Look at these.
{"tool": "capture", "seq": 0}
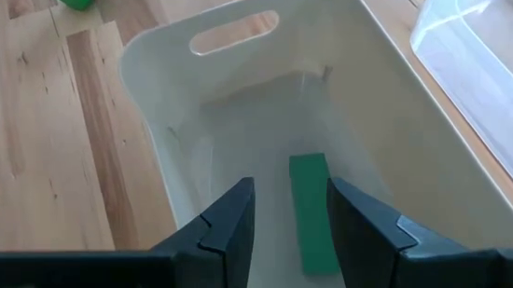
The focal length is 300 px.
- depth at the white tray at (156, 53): 0.17 metres
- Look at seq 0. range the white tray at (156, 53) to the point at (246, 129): 0.09 metres
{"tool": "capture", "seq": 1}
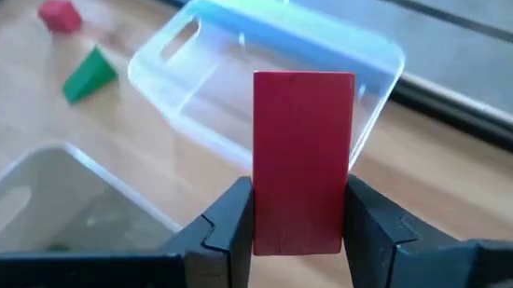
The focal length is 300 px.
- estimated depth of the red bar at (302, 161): 0.09 metres
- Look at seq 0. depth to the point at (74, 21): 0.27 metres
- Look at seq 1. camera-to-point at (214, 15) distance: 0.31 metres
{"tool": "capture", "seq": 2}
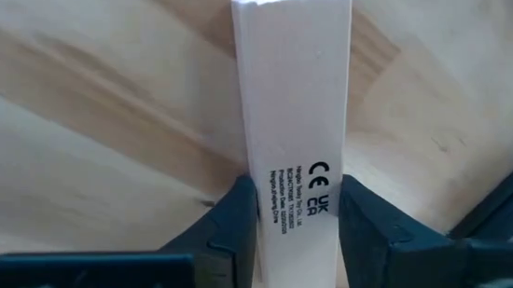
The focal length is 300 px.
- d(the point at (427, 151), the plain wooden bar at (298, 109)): 0.08 metres
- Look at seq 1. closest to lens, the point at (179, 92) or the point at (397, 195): the point at (397, 195)
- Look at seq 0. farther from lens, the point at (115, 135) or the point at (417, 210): the point at (115, 135)
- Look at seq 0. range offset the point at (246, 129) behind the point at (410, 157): 0.05 metres
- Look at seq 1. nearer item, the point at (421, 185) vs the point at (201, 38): the point at (421, 185)
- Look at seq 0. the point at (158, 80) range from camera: 0.19 metres
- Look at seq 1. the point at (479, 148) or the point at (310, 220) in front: the point at (310, 220)
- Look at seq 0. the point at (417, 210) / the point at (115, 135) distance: 0.22 metres
